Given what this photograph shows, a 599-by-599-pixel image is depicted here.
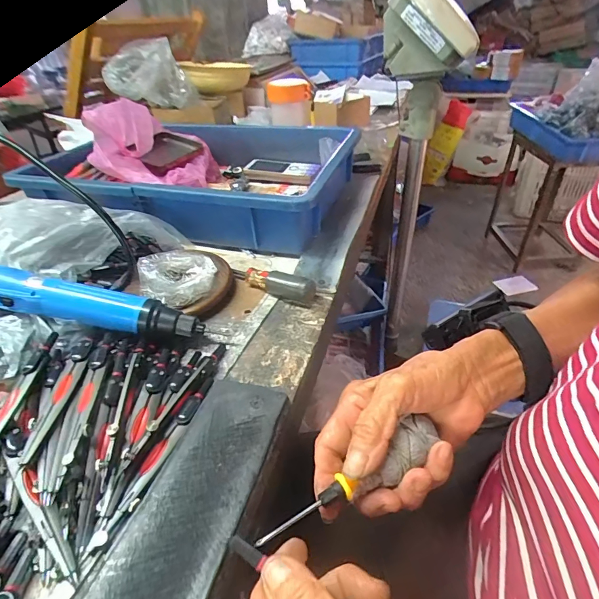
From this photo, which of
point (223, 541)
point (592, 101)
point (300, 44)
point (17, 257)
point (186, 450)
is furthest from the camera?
point (300, 44)

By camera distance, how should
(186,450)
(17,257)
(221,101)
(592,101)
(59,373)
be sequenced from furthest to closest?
(592,101), (221,101), (17,257), (59,373), (186,450)

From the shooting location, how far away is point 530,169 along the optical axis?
179.4 centimetres

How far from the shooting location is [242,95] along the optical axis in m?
0.998

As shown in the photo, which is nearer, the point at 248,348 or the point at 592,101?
the point at 248,348

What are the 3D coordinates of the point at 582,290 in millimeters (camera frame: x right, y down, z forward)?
(209, -7, 289)

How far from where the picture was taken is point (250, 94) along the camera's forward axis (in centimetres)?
104.8

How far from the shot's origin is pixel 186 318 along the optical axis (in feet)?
1.113

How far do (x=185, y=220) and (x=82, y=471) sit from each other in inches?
11.74

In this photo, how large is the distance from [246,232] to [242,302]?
9.5cm

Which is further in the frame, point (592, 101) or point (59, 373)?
point (592, 101)

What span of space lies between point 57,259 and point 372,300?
90.5cm

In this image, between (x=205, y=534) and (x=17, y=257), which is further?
(x=17, y=257)

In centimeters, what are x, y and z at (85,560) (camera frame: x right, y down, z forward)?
(-11.7, 14.2, 21.4)

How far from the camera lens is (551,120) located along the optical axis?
120.2 cm

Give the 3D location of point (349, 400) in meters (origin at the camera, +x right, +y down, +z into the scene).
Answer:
(0.033, 0.066, 0.258)

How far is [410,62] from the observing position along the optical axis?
2.120 feet

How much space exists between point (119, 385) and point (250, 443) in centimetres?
10.7

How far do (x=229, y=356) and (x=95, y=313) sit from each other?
11.8cm

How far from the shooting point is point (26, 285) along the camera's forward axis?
33.2 centimetres

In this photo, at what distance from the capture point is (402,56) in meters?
0.646

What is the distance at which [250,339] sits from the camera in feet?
1.158

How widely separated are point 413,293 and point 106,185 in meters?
1.314
